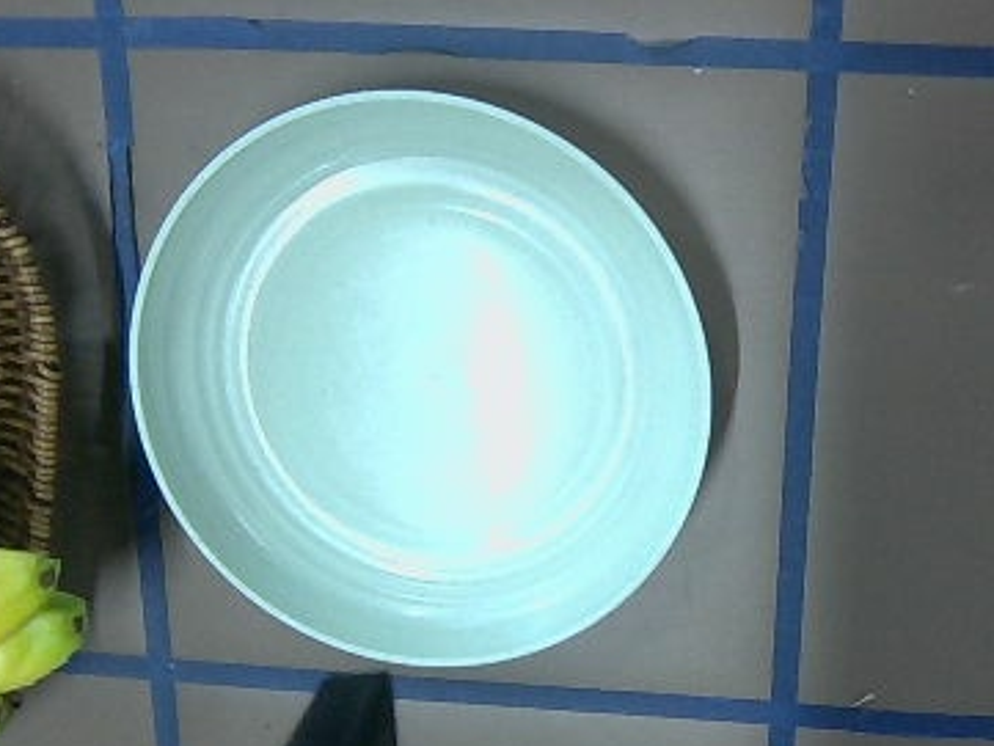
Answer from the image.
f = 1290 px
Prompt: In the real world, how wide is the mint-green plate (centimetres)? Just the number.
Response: 19.5

